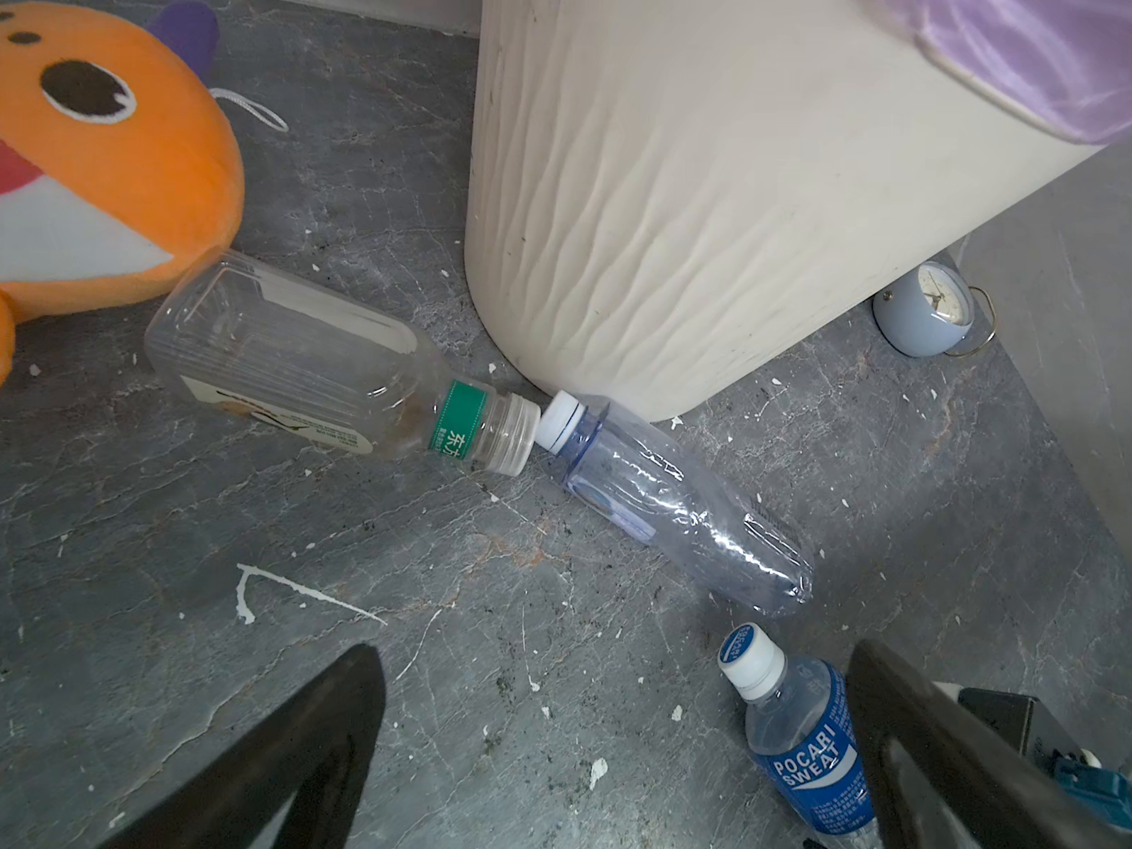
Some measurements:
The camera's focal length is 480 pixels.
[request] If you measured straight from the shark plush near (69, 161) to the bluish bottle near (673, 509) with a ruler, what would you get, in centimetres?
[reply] It comes to 27.8 cm.
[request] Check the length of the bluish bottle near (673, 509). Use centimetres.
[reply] It comes to about 18.2 cm.
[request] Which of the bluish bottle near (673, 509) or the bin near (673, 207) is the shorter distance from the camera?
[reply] That would be the bin.
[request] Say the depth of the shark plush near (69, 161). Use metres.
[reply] Around 0.169 m.
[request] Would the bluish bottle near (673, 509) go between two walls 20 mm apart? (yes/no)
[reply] No.
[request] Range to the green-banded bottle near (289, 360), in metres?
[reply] The camera is 0.206 m from the green-banded bottle near (289, 360).
